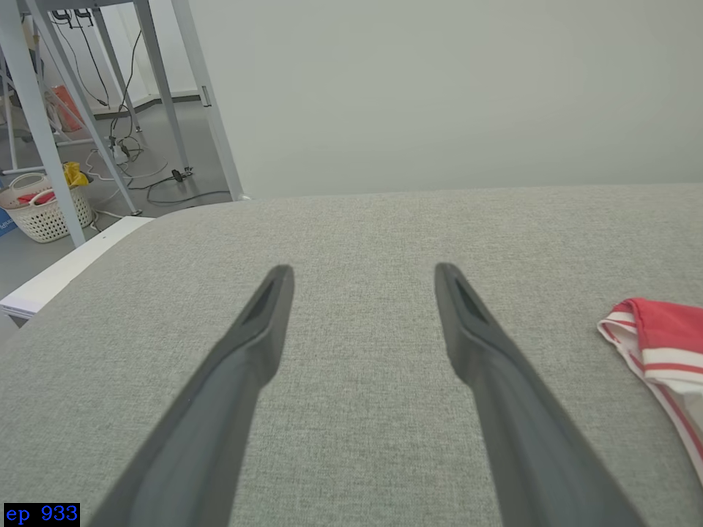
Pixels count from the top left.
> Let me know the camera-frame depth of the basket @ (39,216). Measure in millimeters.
1166 mm.
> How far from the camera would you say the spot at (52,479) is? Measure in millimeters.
192 mm.
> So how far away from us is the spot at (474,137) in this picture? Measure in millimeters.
594 mm.
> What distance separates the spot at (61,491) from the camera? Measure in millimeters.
187 mm.
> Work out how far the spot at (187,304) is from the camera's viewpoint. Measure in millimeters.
296 mm.
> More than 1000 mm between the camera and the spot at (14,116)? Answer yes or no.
Yes.
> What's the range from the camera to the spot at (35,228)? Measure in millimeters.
1194 mm.
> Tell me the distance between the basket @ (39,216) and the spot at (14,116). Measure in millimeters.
1307 mm.
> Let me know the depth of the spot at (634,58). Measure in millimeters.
487 mm.
